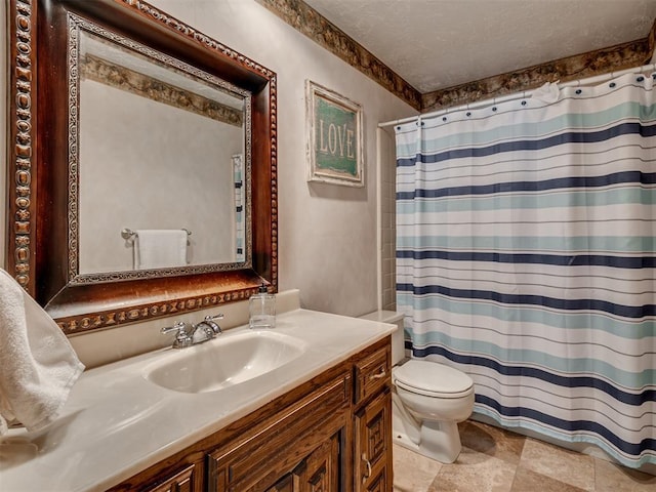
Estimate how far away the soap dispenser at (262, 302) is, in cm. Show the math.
Edges: (262, 282), (262, 328)
Real size ~ 18.6 cm
Apparent size = 328 - 282 = 46 px
Focal length ~ 340 px
Depth = focal length * real size / apparent size = 340 * 18.6 / 46 = 137.5 cm
